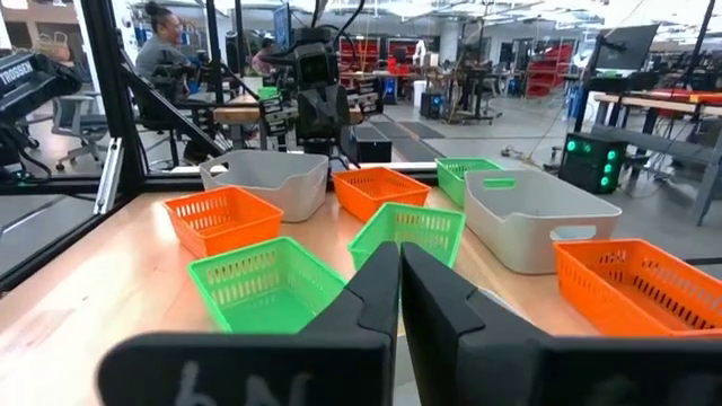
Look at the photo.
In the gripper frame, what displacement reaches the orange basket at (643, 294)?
right: 0.313 m, down: 0.188 m, forward: 0.255 m
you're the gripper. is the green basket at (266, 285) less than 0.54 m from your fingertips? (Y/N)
Y
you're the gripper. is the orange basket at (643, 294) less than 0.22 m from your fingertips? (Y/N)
N
